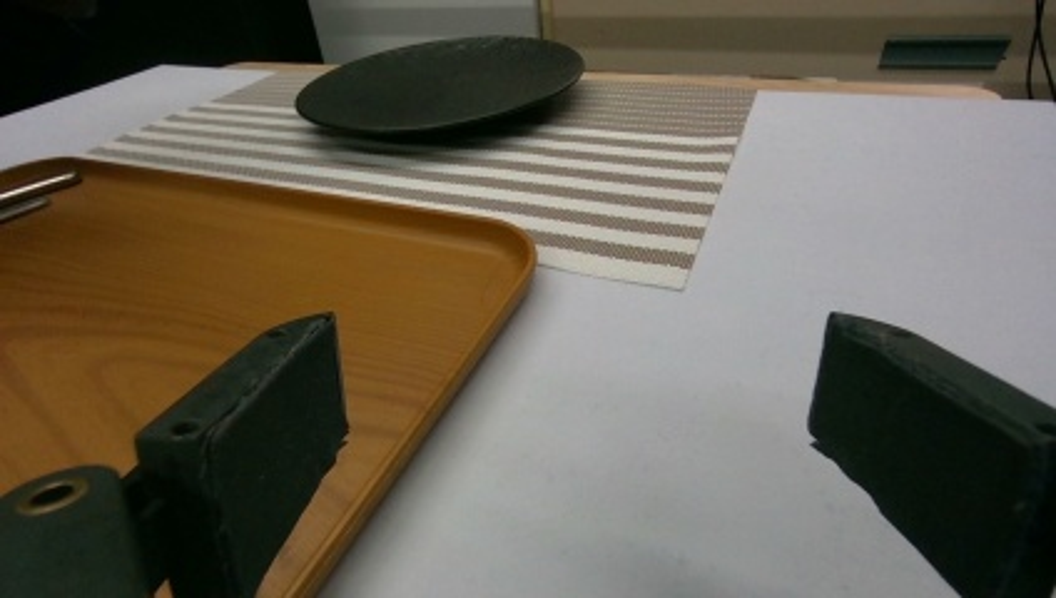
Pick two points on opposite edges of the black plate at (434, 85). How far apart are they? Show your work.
Actual span ≈ 20.3 cm
Edge pixels: (297, 109), (582, 61)
Span in pixels = √((582 - 297)² + (109 - 61)²) = 289 px
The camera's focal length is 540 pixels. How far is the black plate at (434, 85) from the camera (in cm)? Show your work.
Distance = focal length · actual span / span in pixels = 540 · 20.3 / 289 = 37.9 cm
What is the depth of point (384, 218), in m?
0.261
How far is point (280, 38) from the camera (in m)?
1.434
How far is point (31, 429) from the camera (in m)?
0.176
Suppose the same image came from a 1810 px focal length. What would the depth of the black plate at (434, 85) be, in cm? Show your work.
Distance = focal length · actual span / span in pixels = 1810 · 20.3 / 289 = 127.1 cm
